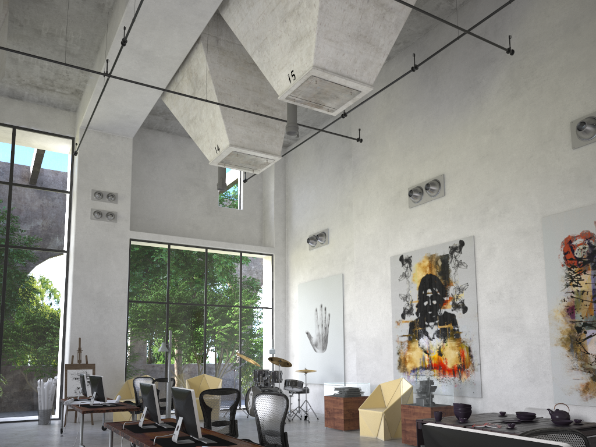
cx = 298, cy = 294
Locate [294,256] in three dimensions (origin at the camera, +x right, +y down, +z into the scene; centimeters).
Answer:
(-12, -120, 1631)

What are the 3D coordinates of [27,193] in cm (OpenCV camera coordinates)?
(-1635, -611, 3091)

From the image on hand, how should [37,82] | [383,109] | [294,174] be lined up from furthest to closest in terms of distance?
[294,174], [37,82], [383,109]

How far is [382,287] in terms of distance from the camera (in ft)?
38.9

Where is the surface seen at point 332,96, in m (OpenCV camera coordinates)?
(0.57, -3.32, 8.55)

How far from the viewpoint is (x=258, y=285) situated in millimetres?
39627

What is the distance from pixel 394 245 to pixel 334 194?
11.9 feet

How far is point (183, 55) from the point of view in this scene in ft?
34.8

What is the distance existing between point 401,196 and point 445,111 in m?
1.97

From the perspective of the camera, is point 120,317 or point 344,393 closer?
point 120,317

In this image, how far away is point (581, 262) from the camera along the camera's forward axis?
7844mm

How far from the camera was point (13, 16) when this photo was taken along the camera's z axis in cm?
1048

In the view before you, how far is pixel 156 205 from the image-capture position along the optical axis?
610 inches

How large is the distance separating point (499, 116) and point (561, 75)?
48.1 inches

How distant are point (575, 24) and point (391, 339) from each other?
6.69 metres

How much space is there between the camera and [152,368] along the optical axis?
33.5m

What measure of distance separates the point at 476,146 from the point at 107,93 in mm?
8476

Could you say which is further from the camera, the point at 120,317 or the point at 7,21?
the point at 120,317

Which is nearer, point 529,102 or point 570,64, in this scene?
point 570,64

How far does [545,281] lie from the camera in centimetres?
836

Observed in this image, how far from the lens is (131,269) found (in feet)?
110

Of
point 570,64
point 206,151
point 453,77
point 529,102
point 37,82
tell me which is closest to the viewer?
point 570,64

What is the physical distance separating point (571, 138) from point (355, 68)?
3.60 meters
